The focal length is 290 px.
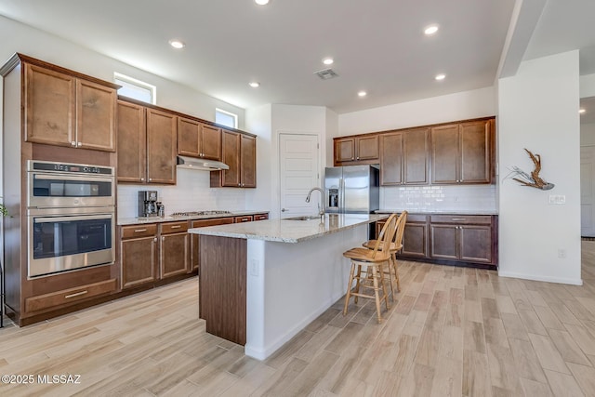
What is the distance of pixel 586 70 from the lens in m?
4.08

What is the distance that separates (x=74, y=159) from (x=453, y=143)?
5.29 m

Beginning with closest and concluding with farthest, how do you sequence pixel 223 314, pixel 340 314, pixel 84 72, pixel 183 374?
pixel 183 374
pixel 223 314
pixel 340 314
pixel 84 72

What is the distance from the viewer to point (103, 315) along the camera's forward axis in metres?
2.80

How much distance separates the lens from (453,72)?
418cm

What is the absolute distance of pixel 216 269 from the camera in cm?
233

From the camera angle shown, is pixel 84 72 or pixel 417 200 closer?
pixel 84 72

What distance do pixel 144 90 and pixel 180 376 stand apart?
387 centimetres

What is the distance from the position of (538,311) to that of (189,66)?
4.96 metres

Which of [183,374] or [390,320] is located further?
[390,320]

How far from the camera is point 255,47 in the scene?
3.49m

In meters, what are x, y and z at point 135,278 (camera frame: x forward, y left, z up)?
(3.36, 1.90, -0.93)

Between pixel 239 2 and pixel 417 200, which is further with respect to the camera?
pixel 417 200

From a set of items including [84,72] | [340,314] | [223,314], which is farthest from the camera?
[84,72]

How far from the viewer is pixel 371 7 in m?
2.74

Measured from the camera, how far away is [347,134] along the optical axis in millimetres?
6223

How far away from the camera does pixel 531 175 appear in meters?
3.86

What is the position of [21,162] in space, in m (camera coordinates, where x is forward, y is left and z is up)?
(2.58, 2.47, 0.33)

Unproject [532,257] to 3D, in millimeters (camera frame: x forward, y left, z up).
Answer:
(3910, -3195, -797)

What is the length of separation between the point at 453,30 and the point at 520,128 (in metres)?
1.83

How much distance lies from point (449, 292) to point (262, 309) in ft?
8.11

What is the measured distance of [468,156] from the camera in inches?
185

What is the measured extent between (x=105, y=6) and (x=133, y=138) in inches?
55.9
